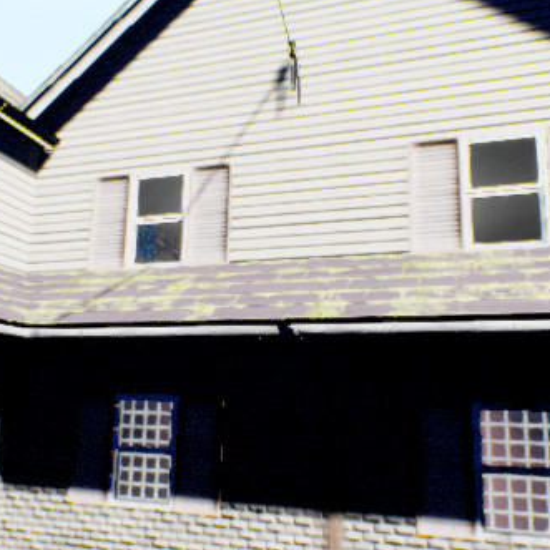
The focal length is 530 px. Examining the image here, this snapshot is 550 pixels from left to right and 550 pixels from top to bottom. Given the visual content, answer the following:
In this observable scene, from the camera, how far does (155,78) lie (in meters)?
9.01

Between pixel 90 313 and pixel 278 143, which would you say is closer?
pixel 90 313

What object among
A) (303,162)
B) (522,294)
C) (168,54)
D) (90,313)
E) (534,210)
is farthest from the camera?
(534,210)

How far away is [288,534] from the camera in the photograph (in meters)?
6.77

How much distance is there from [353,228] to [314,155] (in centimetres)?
128

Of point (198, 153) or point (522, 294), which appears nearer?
point (522, 294)

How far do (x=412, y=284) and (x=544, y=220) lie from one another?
2.00 metres

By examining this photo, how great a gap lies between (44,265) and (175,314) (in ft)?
11.3

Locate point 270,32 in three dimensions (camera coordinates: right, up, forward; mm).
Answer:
(-88, 3793, 8574)

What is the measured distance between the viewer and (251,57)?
857 centimetres

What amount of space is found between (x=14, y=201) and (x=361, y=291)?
5.94 m

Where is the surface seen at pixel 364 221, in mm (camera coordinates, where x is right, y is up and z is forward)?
(1237, 722, 7443)

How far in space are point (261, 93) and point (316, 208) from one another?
2120mm

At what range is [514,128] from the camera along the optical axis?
23.5 ft

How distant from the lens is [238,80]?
854 centimetres

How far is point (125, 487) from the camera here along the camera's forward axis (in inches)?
444

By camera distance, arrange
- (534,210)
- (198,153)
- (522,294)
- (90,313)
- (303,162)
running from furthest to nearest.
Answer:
(534,210) > (198,153) > (303,162) > (90,313) > (522,294)

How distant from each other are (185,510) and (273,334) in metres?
3.12

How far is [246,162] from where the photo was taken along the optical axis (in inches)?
322

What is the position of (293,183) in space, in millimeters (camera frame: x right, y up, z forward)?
(260, 1323, 7878)

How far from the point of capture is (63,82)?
29.6 feet

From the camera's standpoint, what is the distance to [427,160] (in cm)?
737

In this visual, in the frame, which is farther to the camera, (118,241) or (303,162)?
(118,241)
